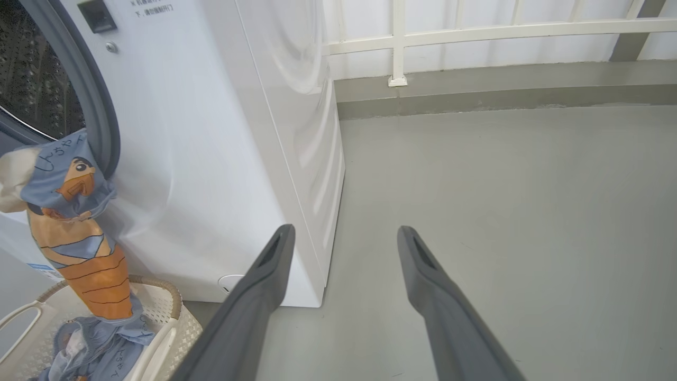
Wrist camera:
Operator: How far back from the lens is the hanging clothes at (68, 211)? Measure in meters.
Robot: 0.247 m
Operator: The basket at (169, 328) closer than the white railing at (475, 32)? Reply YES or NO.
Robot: YES
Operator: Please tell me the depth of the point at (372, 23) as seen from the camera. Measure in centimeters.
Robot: 77.5 cm
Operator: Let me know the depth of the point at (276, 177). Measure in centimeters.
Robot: 24.8 cm
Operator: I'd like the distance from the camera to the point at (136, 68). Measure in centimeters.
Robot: 19.7 cm
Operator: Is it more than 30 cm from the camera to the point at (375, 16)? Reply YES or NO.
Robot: YES
